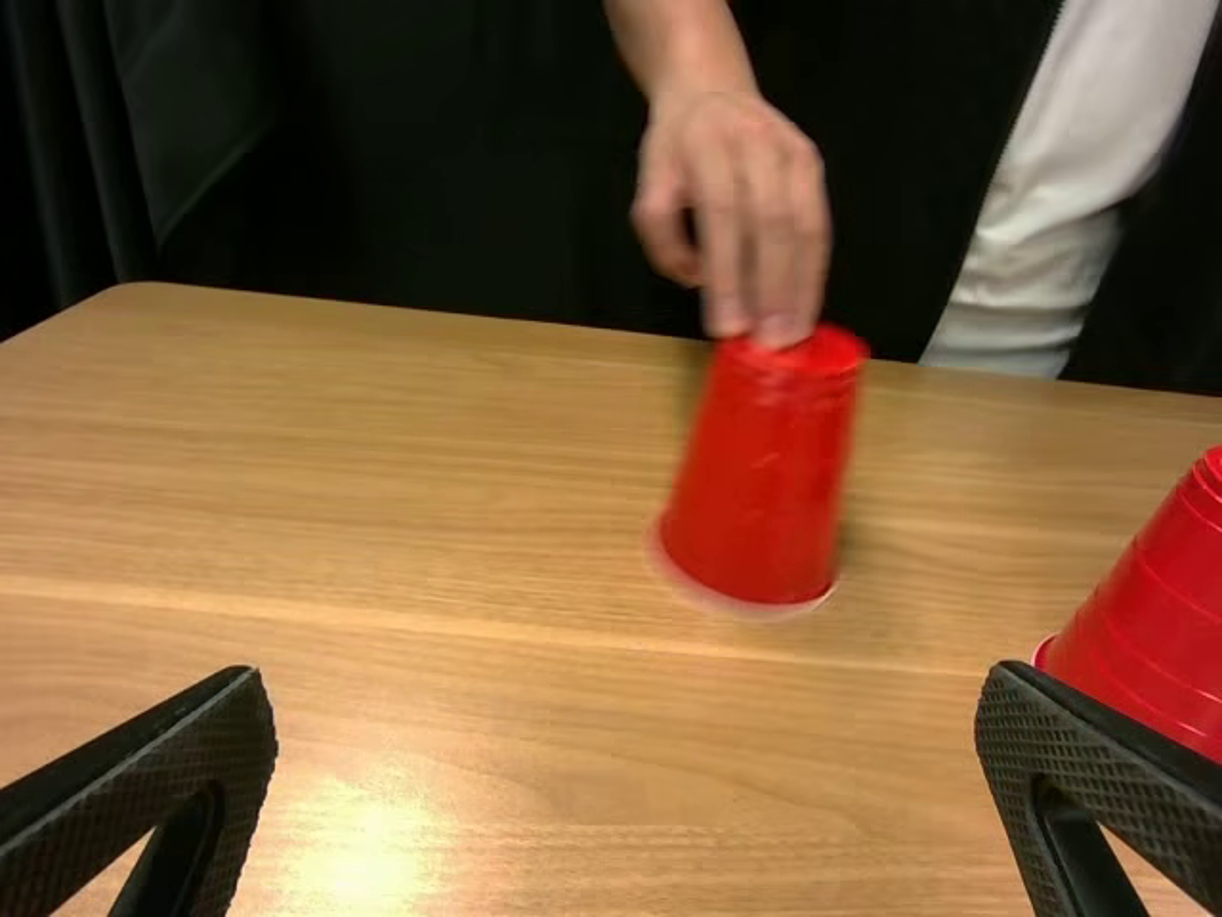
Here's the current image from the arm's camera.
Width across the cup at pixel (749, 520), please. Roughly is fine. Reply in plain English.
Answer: 0.07m wide.
